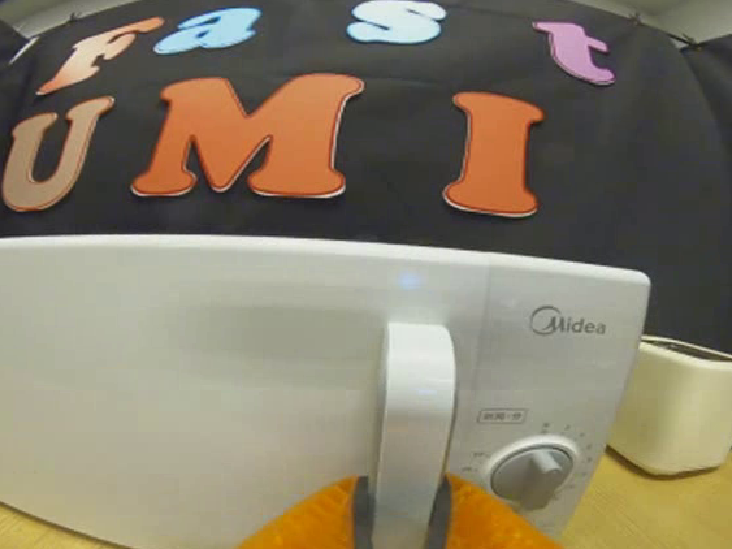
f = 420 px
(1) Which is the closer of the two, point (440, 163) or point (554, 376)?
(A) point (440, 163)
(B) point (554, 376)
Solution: B
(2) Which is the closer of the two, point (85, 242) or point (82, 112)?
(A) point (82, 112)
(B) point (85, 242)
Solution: B
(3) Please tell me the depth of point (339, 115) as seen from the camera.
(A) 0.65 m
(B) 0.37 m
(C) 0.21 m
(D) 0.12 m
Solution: A
